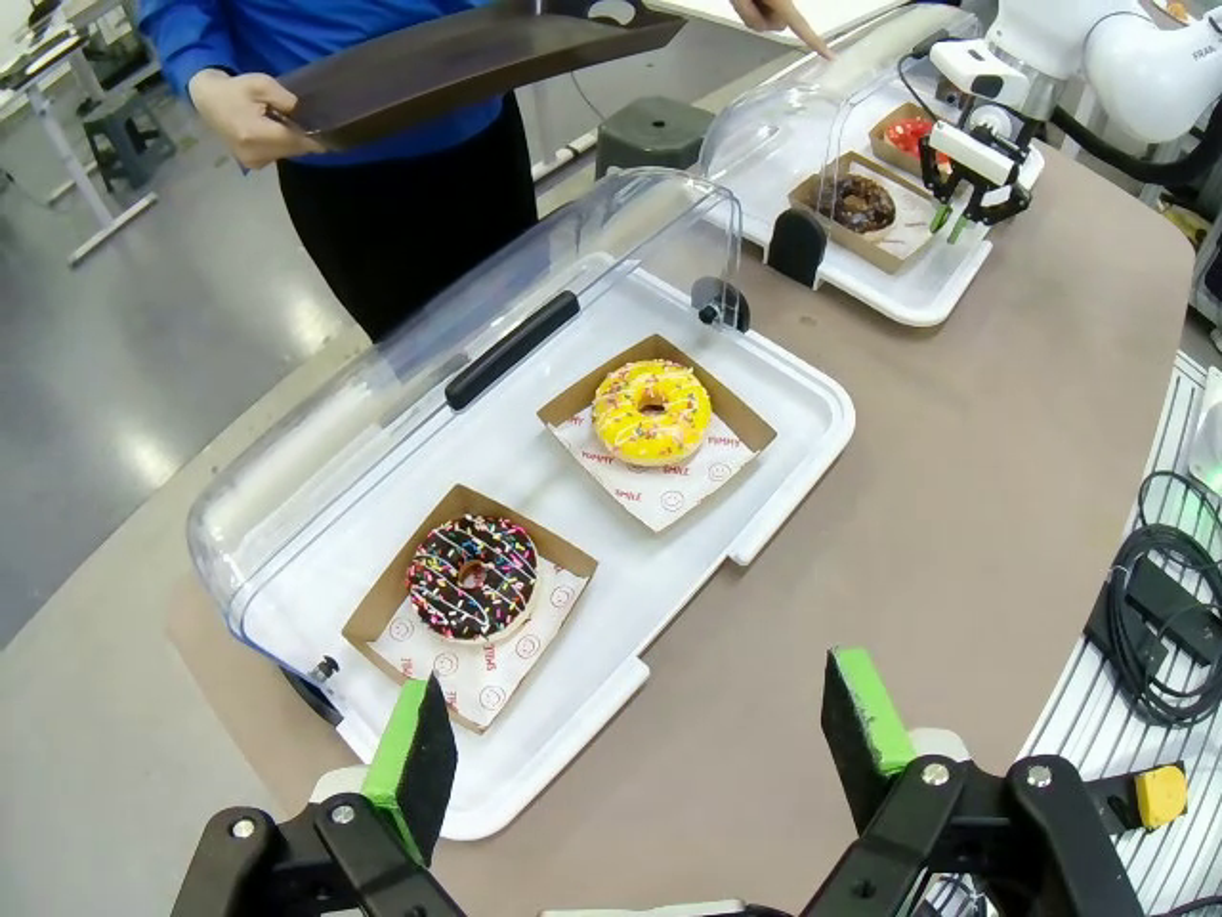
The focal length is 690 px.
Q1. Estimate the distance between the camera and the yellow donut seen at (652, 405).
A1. approximately 21.5 inches

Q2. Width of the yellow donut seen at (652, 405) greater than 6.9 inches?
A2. no

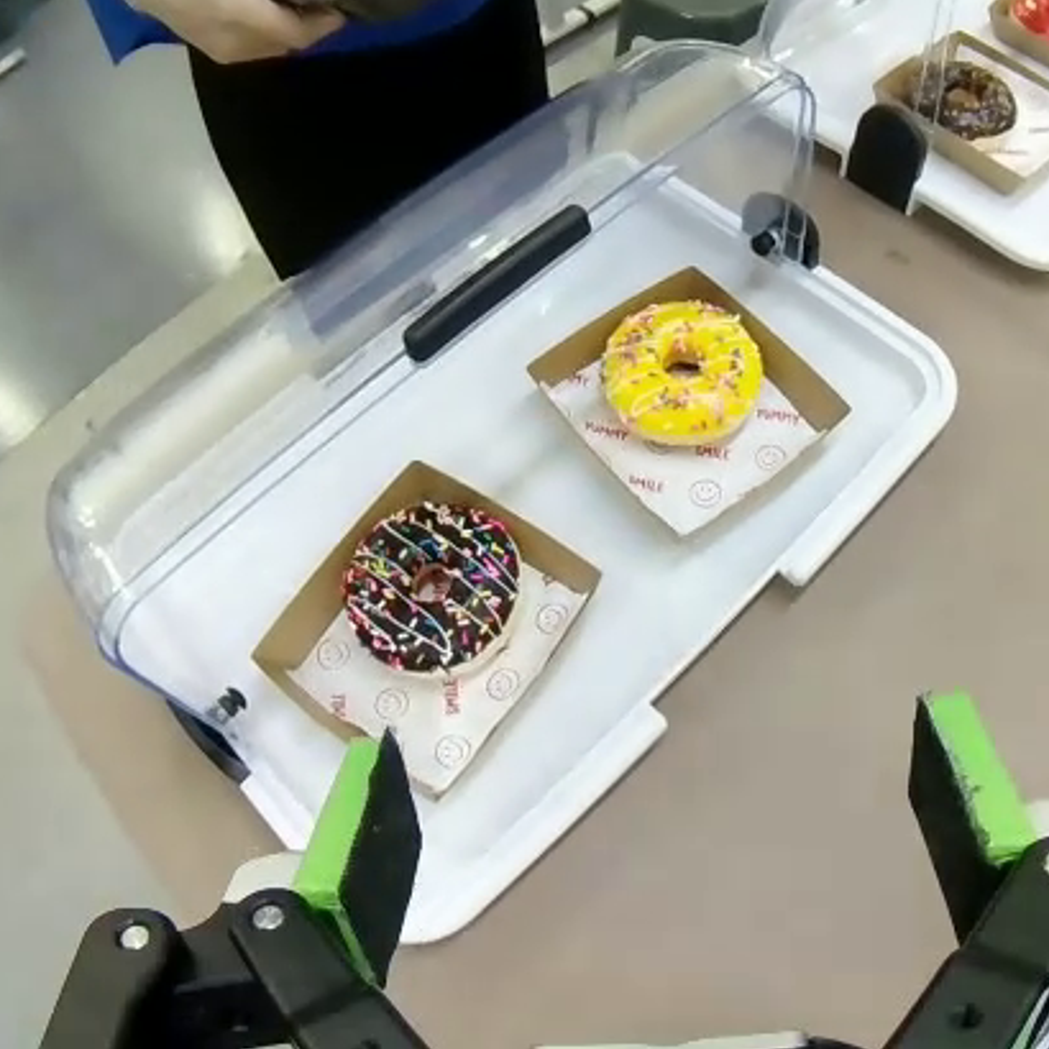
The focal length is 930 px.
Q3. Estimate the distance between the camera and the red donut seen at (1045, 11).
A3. approximately 28.1 inches

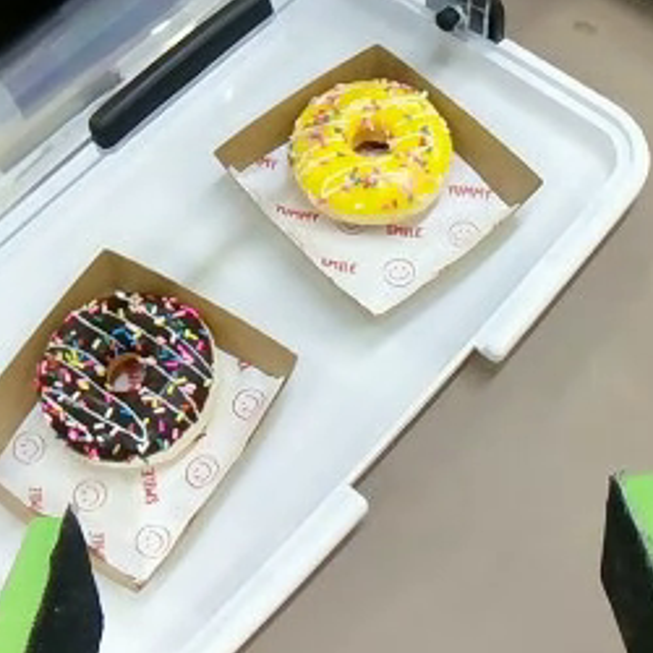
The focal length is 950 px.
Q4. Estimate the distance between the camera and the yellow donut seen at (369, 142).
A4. approximately 21.5 inches

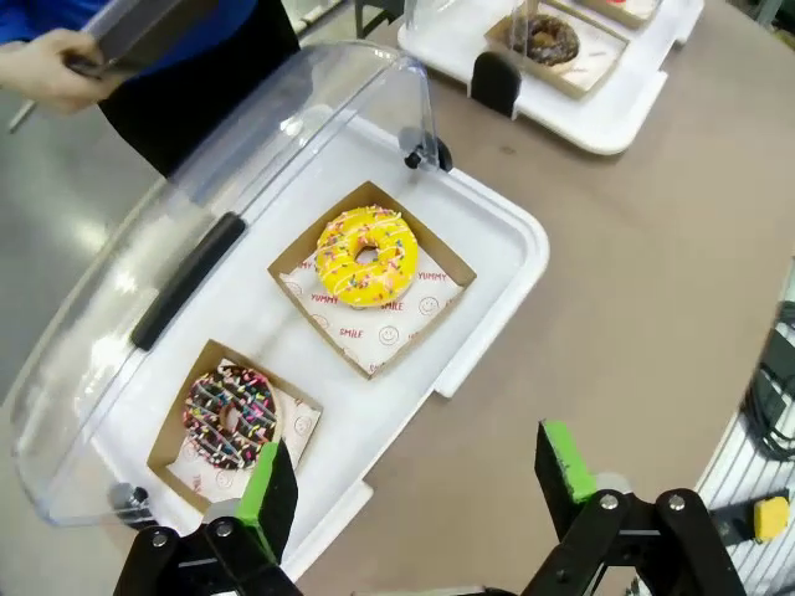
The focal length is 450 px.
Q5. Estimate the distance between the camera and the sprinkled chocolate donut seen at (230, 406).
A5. approximately 14.2 inches

